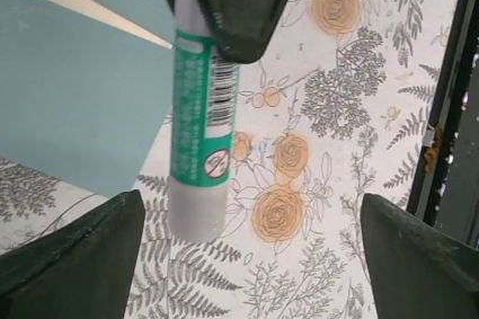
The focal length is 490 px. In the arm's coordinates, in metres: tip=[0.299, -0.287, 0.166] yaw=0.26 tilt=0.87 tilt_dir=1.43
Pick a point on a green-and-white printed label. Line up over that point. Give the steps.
Green-and-white printed label: at (204, 74)
Spot straight below the gripper: (231, 198)
Gap right in the picture ≈ -0.016 m
Gap up in the picture ≈ 0.038 m
Picture right, in the arm's axes = (cos(yaw), sin(yaw)) = (cos(0.26), sin(0.26)) = (0.966, 0.257)
Picture up, in the arm's axes = (-sin(yaw), cos(yaw)) = (-0.257, 0.966)
Move = gap right * picture right + gap up * picture up = -0.016 * (0.966, 0.257) + 0.038 * (-0.257, 0.966) = (-0.025, 0.033) m
Goal = tip + move = (0.299, -0.287) + (-0.025, 0.033) = (0.274, -0.254) m
Length of the move = sqrt((-0.025)^2 + 0.033^2) = 0.041 m
Lined up already (within 0.02 m)? 0.041 >= 0.02, so no
